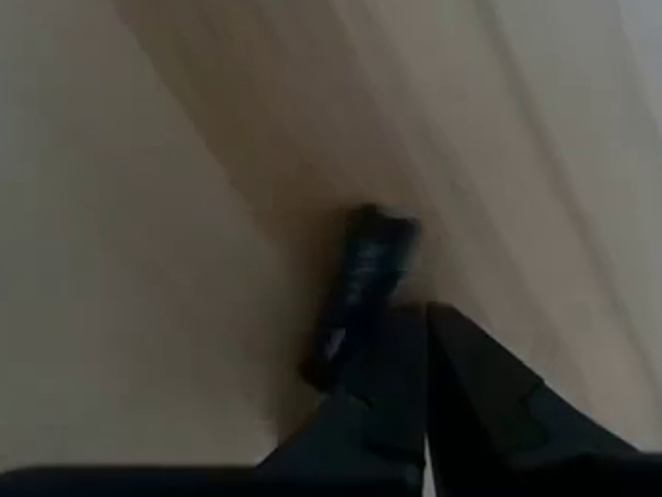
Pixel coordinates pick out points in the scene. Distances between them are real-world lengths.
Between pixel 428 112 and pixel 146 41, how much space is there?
0.045 m

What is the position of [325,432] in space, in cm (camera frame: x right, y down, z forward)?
(-0.1, 1.8, 6.4)

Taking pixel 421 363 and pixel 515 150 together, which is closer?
pixel 421 363

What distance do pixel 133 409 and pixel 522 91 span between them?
0.083 m

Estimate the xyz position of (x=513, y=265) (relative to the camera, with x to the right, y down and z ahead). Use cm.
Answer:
(3.3, 0.3, 11.3)

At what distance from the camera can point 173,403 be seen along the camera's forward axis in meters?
0.104

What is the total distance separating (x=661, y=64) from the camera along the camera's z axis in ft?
0.358

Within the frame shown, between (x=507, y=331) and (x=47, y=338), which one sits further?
(x=507, y=331)

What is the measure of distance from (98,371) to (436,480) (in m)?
0.054

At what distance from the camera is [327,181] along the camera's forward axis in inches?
3.94

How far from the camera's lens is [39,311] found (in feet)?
0.312

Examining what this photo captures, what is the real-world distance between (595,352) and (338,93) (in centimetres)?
7.3

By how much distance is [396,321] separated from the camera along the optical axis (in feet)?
0.316

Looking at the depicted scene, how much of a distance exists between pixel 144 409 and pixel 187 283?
0.022 meters

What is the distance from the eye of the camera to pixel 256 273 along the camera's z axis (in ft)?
0.333

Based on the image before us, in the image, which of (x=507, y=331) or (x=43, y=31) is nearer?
(x=43, y=31)

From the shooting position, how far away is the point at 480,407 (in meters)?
0.069

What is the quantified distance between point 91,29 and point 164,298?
41 millimetres

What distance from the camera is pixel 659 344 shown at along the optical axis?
0.127 metres

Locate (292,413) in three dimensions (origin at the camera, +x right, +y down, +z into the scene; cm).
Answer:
(-0.7, 2.8, 11.0)

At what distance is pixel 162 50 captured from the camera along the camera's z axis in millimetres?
89
